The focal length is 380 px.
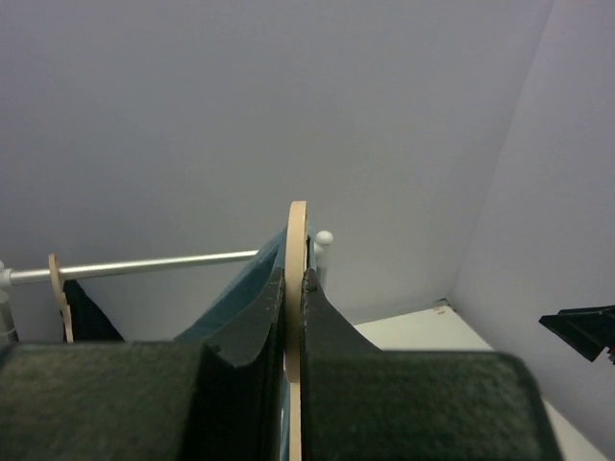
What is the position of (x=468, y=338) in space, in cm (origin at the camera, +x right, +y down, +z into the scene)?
(44.9, 30.5, 108.0)

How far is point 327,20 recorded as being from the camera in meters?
0.686

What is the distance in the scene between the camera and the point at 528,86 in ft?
3.073

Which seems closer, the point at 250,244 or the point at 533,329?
the point at 250,244

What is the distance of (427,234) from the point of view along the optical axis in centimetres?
107.1

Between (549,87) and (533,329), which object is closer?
(549,87)

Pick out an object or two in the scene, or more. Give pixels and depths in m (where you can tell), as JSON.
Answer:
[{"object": "rail", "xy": [145, 264], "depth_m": 0.534}, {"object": "edge-on hanger", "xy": [296, 231]}, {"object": "black garment", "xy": [89, 320], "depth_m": 0.720}]

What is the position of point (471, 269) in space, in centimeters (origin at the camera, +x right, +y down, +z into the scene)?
(49.3, 11.2, 116.6)

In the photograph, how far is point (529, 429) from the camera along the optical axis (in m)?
0.030

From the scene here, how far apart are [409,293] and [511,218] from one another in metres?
0.365

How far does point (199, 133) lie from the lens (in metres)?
0.699

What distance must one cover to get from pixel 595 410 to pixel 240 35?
109.9 centimetres

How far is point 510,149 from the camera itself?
3.287 feet

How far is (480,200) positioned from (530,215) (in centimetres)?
15.3

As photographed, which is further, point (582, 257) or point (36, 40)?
point (582, 257)

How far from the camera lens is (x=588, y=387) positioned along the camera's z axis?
2.830 ft

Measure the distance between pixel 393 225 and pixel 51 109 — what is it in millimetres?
774

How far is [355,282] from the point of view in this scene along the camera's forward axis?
1.052 metres
